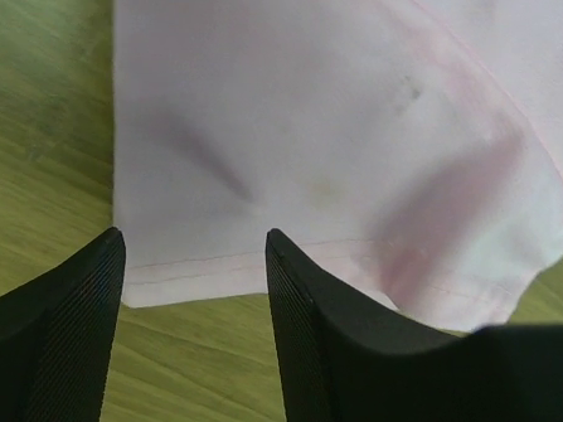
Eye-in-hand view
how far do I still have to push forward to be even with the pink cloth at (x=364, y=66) 1.3 in
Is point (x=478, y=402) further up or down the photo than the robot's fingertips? down
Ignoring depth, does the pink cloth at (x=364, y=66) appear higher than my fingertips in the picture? yep
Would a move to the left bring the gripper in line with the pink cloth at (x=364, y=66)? nope
